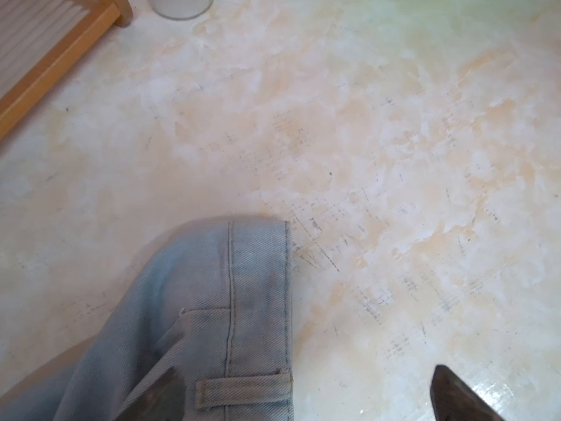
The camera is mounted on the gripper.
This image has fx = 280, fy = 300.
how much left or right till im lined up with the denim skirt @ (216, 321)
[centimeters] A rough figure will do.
6 left
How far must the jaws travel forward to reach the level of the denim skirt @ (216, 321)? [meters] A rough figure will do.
0.06
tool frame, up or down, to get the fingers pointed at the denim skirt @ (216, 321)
down
